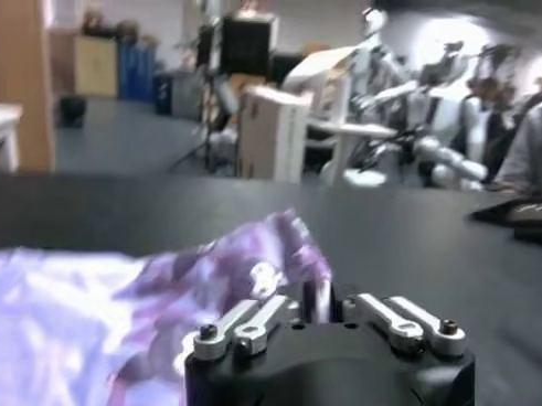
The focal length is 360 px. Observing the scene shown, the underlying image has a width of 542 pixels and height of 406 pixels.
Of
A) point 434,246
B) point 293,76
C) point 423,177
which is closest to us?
point 434,246

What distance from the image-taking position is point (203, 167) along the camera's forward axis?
364.5cm

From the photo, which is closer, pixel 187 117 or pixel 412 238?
pixel 412 238

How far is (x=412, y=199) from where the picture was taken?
65.9cm

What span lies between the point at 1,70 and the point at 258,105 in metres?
1.34

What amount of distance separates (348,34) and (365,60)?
4299mm

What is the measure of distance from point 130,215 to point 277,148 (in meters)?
0.94

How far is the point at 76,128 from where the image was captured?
4.53 m

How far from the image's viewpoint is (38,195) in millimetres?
487

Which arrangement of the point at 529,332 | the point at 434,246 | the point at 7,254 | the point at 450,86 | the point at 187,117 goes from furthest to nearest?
the point at 187,117 → the point at 450,86 → the point at 434,246 → the point at 7,254 → the point at 529,332

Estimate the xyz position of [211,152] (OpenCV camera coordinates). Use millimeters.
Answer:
(-574, -491, 3618)

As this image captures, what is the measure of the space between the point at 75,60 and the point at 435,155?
24.553 ft

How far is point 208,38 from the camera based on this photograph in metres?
3.02

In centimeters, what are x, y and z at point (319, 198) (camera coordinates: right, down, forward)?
(8.2, -0.8, 60.1)

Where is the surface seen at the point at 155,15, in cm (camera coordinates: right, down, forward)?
(-208.3, -338.7, 674.1)

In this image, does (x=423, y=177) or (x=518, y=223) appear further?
(x=423, y=177)

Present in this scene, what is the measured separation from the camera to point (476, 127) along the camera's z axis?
1.75m

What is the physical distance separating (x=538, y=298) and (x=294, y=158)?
106.5cm

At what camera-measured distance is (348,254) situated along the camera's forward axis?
42.5 cm

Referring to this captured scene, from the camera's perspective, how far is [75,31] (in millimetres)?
6983

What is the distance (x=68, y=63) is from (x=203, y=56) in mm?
5394

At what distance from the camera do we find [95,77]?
23.724ft

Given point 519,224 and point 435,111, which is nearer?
point 519,224
